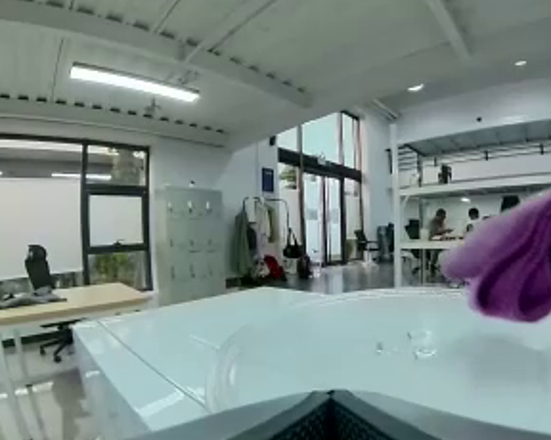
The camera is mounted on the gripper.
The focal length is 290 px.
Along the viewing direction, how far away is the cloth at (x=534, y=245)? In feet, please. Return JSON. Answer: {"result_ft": 0.4}
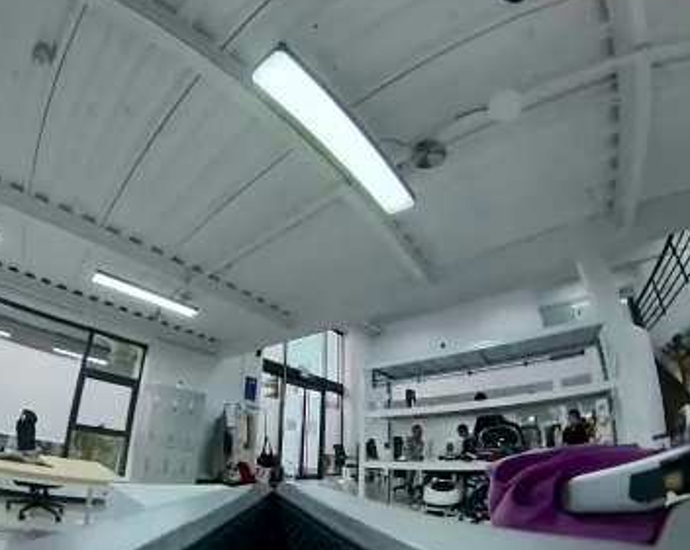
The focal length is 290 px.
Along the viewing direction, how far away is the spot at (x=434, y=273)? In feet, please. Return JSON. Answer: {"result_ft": 10.7}
